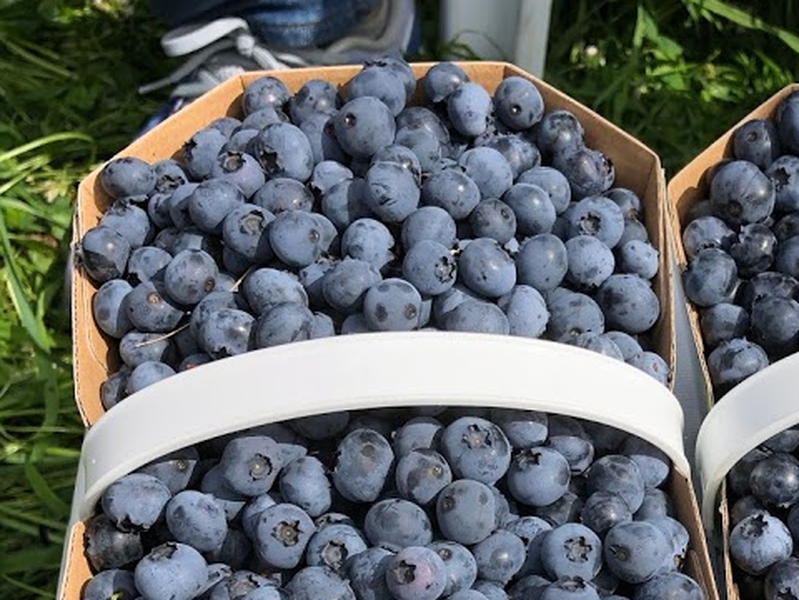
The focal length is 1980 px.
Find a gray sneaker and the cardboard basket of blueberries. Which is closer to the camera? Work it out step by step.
Gray sneaker: pixel (252, 54), depth ≈ 67.7 cm
Cardboard basket of blueberries: pixel (382, 529), depth ≈ 44.6 cm
Depths: 44.6 < 67.7
Closer to the camera: cardboard basket of blueberries
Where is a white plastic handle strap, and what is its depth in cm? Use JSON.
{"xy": [375, 389], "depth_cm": 43.9}
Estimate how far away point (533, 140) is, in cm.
54.1
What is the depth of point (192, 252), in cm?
49.3
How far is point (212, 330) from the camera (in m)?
0.474
